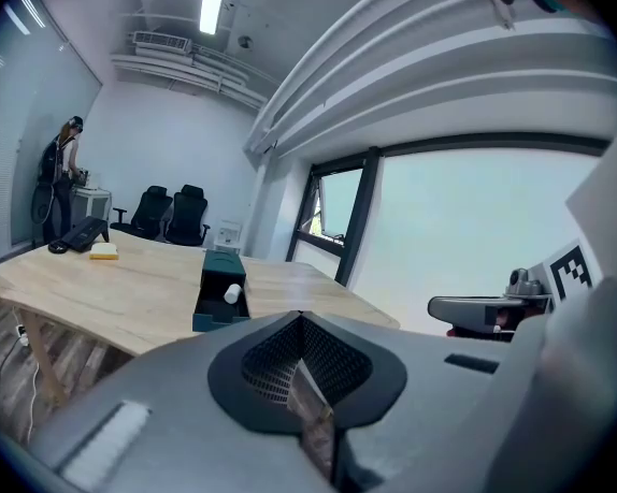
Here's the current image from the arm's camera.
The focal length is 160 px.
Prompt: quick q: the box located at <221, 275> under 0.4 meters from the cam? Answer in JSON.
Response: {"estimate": false}

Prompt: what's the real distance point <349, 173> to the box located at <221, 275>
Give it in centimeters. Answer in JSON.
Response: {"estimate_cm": 155.9}

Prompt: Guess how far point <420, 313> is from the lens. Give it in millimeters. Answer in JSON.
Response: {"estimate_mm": 867}

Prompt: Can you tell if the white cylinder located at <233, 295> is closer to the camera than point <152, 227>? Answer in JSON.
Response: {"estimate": true}

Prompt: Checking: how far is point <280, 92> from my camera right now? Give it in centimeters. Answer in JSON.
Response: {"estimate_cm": 97.6}

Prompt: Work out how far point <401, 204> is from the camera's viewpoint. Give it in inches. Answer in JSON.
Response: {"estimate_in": 41.8}

